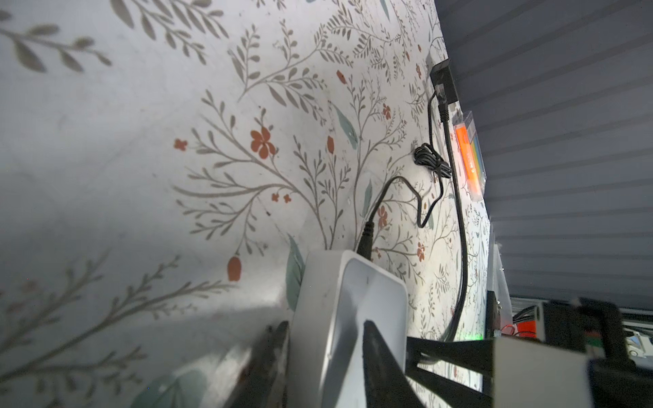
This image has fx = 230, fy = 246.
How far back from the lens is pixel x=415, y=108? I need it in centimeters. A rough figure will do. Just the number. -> 26
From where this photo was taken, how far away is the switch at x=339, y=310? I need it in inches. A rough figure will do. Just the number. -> 4
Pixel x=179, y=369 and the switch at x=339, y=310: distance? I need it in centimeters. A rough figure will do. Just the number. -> 6
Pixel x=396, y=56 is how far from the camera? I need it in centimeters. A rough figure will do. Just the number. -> 23
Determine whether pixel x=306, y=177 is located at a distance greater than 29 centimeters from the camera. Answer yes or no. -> No.
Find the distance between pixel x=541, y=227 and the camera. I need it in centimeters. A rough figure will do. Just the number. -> 53
